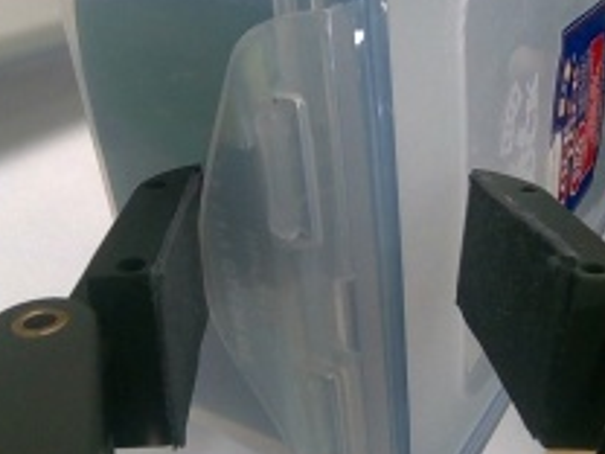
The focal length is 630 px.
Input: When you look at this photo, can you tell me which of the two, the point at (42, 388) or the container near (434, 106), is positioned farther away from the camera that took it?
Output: the container near (434, 106)
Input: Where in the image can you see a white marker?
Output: not in this picture
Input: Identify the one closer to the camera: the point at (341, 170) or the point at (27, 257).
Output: the point at (341, 170)
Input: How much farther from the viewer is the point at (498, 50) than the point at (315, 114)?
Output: 2.4 in
